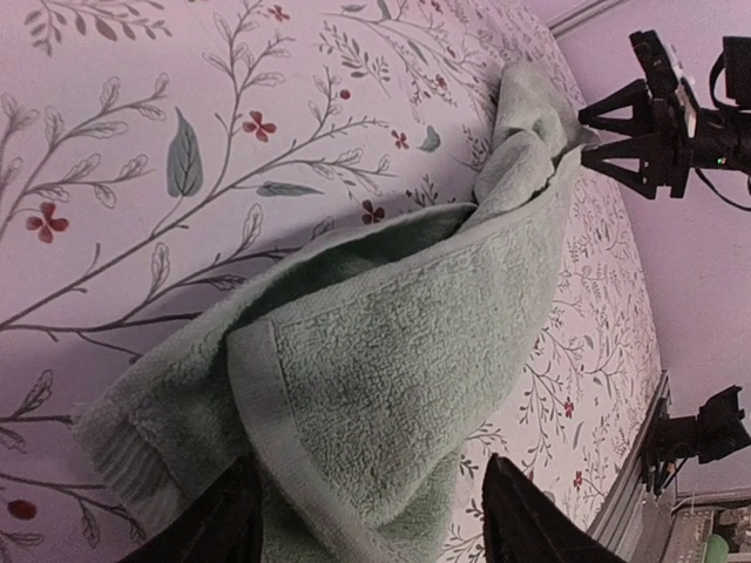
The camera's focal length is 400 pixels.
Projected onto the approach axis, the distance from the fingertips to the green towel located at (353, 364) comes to 1.3 inches.
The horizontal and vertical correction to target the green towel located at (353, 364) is 0.2 inches left and 0.5 inches up.
